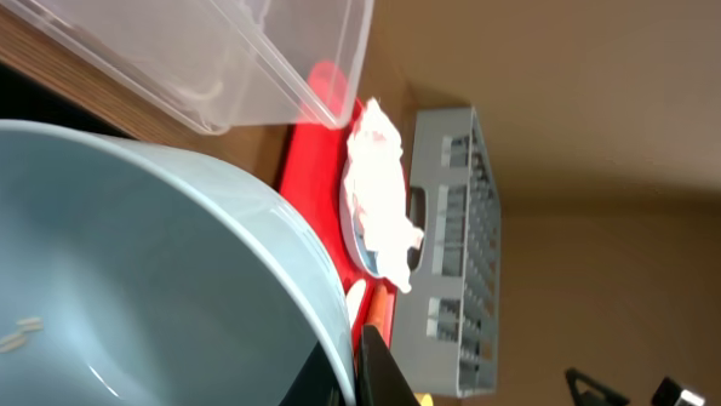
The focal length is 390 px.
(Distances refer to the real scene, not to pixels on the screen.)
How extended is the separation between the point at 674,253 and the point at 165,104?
3.815 feet

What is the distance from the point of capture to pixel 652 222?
100.6cm

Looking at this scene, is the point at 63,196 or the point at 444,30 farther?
the point at 444,30

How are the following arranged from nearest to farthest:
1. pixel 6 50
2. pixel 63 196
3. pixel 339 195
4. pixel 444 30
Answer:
pixel 63 196, pixel 6 50, pixel 339 195, pixel 444 30

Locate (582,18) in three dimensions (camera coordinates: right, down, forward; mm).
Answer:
(287, -239, 510)

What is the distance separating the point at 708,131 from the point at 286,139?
2.398ft

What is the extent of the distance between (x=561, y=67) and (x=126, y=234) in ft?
2.112

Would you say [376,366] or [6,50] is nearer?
[376,366]

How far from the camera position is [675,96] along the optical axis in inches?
24.07

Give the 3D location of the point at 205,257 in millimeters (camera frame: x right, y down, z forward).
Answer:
(-48, 17, 120)

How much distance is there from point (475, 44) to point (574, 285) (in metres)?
0.745

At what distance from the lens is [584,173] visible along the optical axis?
2.825ft

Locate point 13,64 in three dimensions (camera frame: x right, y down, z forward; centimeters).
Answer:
(-15.7, -6.3, 17.4)

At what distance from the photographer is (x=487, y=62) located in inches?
24.02

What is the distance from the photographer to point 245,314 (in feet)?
0.404

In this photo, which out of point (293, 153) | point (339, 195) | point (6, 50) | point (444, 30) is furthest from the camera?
point (444, 30)

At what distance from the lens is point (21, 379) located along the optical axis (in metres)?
0.109

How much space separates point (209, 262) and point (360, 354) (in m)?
0.066

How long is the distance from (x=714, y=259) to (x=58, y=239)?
1.238 m

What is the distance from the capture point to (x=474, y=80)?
656 mm

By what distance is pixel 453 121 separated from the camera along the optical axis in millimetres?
692

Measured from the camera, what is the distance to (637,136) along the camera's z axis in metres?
0.715

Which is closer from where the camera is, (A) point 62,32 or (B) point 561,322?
(A) point 62,32
